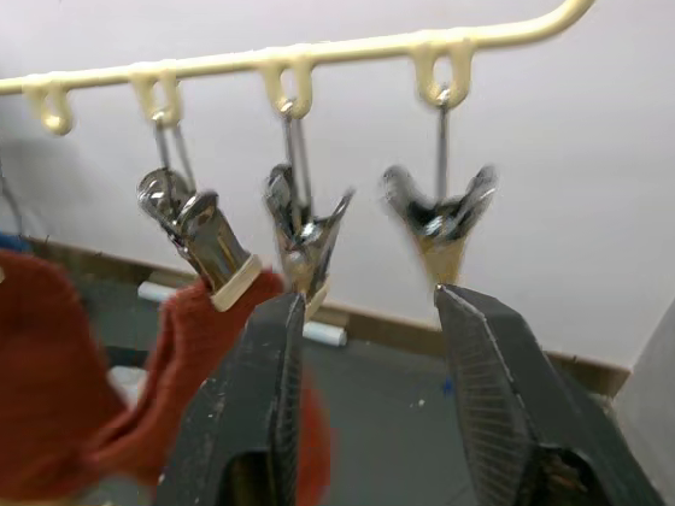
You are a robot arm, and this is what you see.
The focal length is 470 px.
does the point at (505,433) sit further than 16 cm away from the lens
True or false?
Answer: False.
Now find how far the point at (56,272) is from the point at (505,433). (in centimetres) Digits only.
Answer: 22.6
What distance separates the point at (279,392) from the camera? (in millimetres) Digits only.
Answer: 68
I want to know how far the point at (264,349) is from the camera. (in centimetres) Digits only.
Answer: 7.5
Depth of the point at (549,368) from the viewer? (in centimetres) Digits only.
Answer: 7.0
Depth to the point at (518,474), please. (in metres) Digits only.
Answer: 0.064
